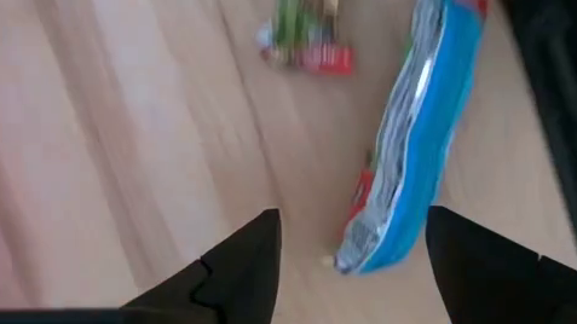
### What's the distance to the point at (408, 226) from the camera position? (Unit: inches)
5.3 in

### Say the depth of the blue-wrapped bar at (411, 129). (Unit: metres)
0.129 m

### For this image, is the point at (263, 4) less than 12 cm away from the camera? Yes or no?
No

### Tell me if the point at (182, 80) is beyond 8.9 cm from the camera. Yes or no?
Yes

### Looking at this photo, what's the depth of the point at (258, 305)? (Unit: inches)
3.2 in

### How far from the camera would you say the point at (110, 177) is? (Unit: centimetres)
16.0 cm

